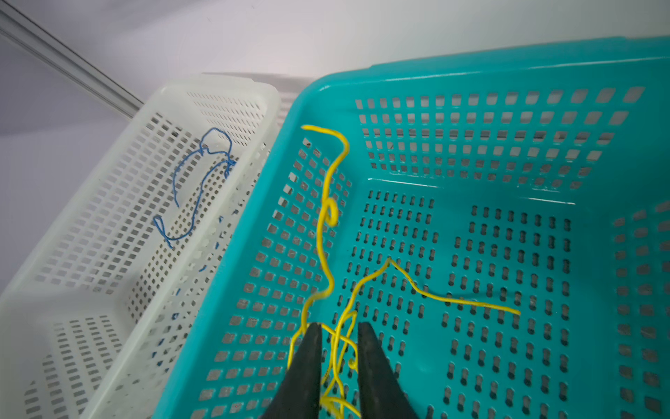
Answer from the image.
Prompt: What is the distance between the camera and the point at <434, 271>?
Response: 20.0 centimeters.

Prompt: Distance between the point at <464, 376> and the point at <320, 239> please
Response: 14.5 centimeters.

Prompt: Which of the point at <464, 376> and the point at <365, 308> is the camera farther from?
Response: The point at <365, 308>.

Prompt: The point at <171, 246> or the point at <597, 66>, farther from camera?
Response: The point at <171, 246>.

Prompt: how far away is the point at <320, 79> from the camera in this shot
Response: 19.4 centimeters.

